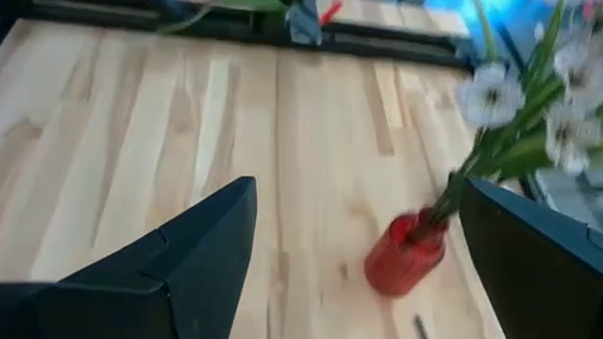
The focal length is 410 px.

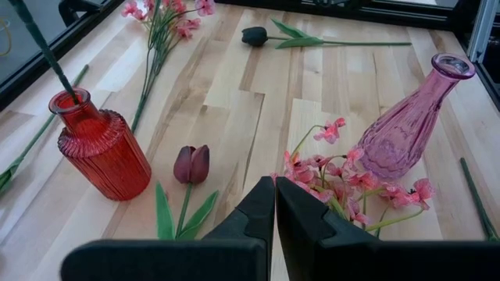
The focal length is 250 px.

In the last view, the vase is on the left.
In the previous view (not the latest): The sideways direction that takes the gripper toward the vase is right.
